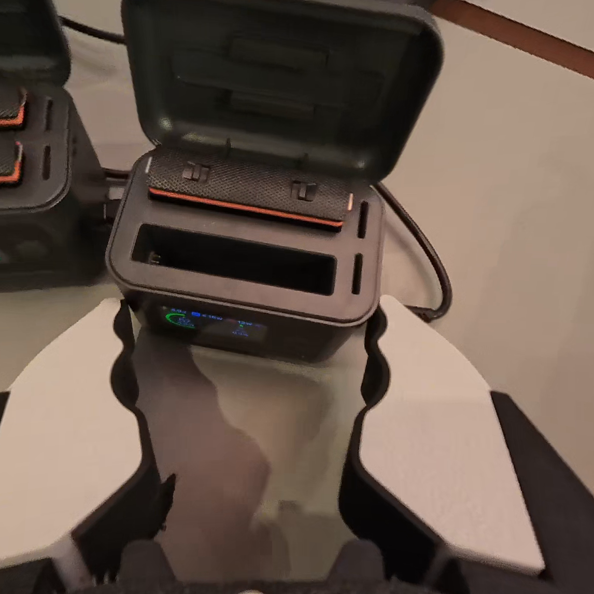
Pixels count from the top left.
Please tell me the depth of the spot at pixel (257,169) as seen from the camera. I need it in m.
0.122 metres
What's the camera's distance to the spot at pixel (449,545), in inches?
2.4 inches
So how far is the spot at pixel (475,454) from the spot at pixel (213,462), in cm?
9.2 centimetres
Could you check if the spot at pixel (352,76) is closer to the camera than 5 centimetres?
no
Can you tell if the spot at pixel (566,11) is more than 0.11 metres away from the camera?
yes
